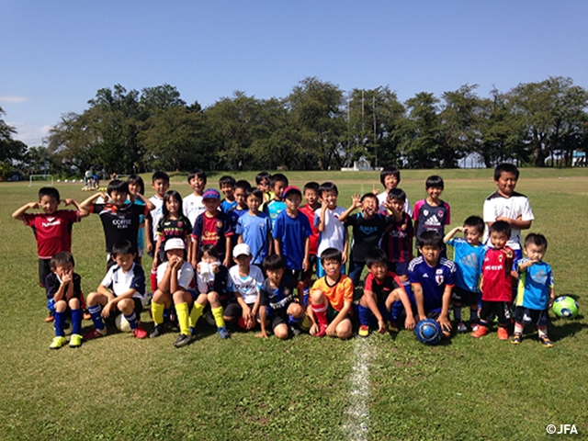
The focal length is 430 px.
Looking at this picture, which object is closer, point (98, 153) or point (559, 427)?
point (559, 427)

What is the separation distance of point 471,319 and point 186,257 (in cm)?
347

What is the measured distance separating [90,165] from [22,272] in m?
62.7

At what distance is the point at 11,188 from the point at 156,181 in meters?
39.7

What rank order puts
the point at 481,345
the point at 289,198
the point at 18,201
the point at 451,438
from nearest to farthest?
the point at 451,438
the point at 481,345
the point at 289,198
the point at 18,201

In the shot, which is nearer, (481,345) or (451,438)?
(451,438)

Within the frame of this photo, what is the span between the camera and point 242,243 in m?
5.51

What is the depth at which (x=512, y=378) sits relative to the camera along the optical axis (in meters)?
3.78

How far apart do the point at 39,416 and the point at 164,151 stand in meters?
53.6

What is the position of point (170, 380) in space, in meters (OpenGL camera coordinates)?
(-1.11, -1.45, -3.84)

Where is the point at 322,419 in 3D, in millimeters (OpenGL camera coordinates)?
(221, -1522, -3256)

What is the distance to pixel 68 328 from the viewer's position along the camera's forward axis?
5176mm

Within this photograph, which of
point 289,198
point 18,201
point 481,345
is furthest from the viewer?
point 18,201

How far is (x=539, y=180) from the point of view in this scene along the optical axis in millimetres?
39188

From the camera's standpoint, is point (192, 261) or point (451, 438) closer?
point (451, 438)

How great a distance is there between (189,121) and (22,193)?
27887mm

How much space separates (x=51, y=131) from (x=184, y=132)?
2859cm

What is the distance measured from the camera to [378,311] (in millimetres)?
4758

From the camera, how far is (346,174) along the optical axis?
164 ft

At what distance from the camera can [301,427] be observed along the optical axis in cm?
314

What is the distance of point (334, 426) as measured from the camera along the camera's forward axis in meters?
3.17

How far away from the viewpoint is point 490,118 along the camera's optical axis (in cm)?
5784

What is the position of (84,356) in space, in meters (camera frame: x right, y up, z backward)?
(-2.16, -1.40, -4.39)
